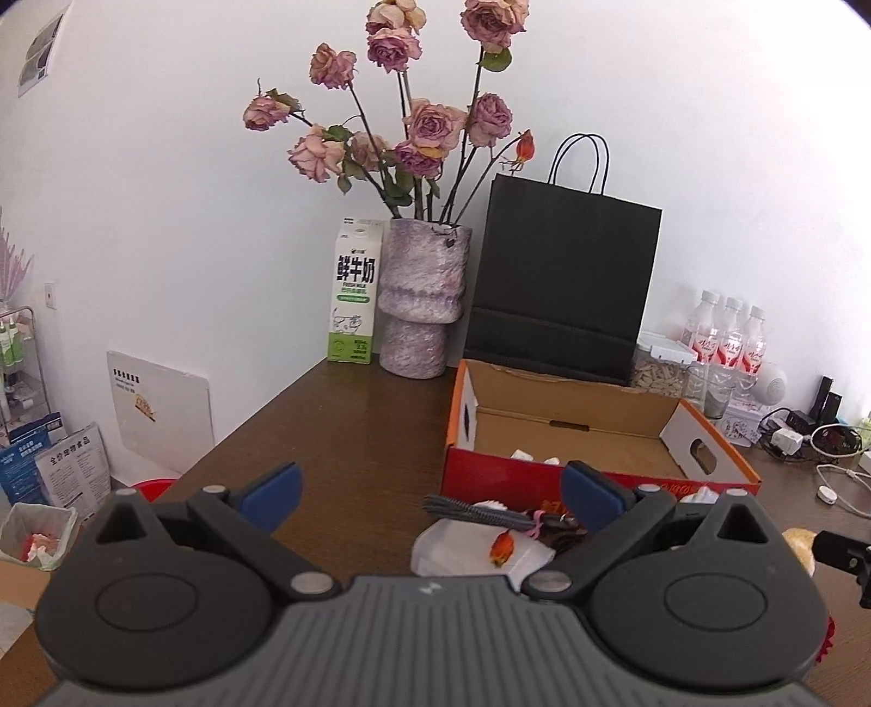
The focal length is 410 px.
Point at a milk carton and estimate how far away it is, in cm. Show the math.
Location: (355, 266)
Edge pixels: (346, 361), (363, 219)
Span in the image = √((363 − 346)² + (361 − 219)²) = 143 px
Actual span ≈ 22.9 cm
Depth = focal length × actual span / span in the image = 410 × 22.9 / 143 = 65.7 cm
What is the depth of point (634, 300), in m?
0.53
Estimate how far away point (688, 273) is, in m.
0.60
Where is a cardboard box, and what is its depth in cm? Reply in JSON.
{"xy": [636, 435], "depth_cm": 52.4}
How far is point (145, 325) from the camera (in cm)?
83.2
